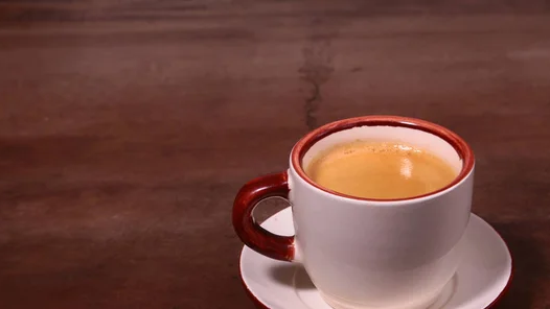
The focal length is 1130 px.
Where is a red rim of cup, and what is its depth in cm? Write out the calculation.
Location: (383, 122)
Endpoints: (295, 147), (471, 149)
Apparent span = √((471 - 295)² + (149 - 147)²) = 176 px
True span ≈ 7.5 cm
Depth = focal length · true span / apparent span = 1130 · 7.5 / 176 = 48.2 cm
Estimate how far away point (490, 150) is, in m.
0.623
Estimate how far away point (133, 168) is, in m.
0.624
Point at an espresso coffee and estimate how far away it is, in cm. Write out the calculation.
Location: (380, 170)
Endpoints: (306, 166), (457, 173)
Apparent span = √((457 - 306)² + (173 - 166)²) = 151 px
True span ≈ 6.4 cm
Depth = focal length · true span / apparent span = 1130 · 6.4 / 151 = 47.9 cm
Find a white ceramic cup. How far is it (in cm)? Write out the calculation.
Location: (366, 229)
Endpoints: (232, 222), (466, 224)
Apparent span = √((466 - 232)² + (224 - 222)²) = 234 px
True span ≈ 9.4 cm
Depth = focal length · true span / apparent span = 1130 · 9.4 / 234 = 45.4 cm
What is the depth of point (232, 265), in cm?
52.3
